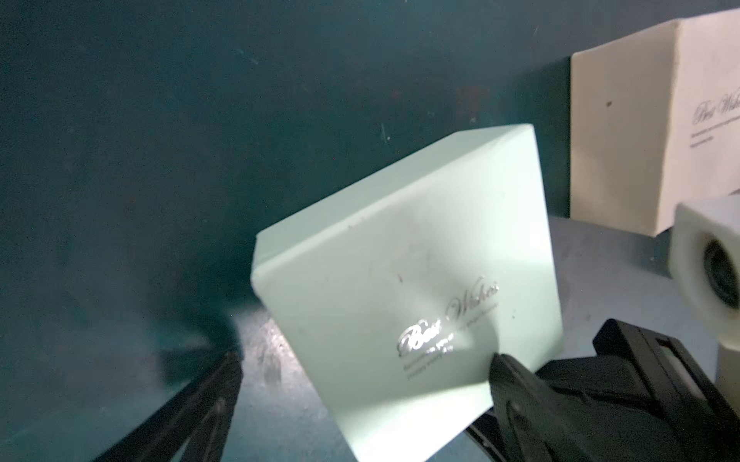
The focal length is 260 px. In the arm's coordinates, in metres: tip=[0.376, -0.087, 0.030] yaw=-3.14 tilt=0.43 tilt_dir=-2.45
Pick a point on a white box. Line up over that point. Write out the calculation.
White box: at (404, 278)
Spot straight below the gripper: (367, 371)
Error right in the image ≈ 0.005 m
Error up in the image ≈ 0.040 m
Image right, in the arm's axes = (cos(yaw), sin(yaw)) = (cos(-3.14), sin(-3.14)) = (-1.000, -0.002)
Image up, in the arm's axes = (-sin(yaw), cos(yaw)) = (0.002, -1.000)
Move = error right * image right + error up * image up = 0.005 * (-1.000, -0.002) + 0.040 * (0.002, -1.000) = (-0.005, -0.040) m
New position = tip + move = (0.376, -0.087) + (-0.005, -0.040) = (0.371, -0.127) m
Length of the move = sqrt((-0.005)^2 + (-0.040)^2) = 0.040 m
Already lined up (within 0.02 m)? 0.040 >= 0.02, so no
